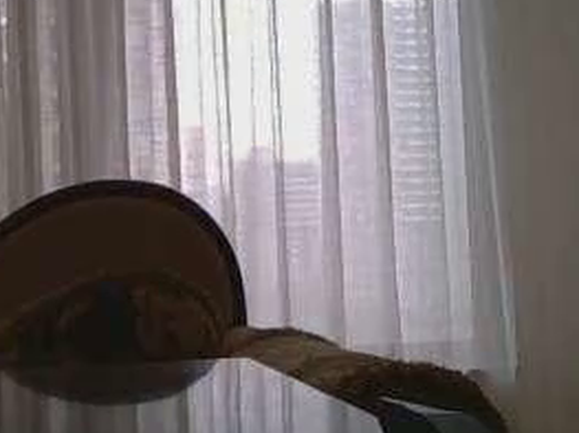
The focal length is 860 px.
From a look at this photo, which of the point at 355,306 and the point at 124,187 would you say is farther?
the point at 355,306

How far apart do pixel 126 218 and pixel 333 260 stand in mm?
990

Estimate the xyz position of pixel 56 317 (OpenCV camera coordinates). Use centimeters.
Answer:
(-47.0, 20.5, 169.2)

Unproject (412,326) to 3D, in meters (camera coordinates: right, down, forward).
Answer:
(0.389, 0.358, 2.904)

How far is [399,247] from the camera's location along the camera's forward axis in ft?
9.527

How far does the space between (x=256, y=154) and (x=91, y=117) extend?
53.9 centimetres

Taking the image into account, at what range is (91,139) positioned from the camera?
2.608 metres

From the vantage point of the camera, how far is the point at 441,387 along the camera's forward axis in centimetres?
124.9

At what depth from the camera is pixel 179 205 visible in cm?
203.5

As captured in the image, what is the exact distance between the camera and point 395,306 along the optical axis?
2870 millimetres

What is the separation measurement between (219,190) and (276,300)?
1.289ft

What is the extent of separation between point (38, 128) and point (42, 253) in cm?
76.1

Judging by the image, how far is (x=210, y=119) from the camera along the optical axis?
273.0 cm

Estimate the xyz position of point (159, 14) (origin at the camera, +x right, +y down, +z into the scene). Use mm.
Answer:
(-411, -644, 2700)

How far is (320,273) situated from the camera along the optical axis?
2810 mm

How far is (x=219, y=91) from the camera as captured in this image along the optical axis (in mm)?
2743

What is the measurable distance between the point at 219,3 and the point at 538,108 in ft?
3.405

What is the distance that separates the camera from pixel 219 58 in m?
2.747

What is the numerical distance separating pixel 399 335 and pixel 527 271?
2.013 ft

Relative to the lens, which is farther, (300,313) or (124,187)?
(300,313)
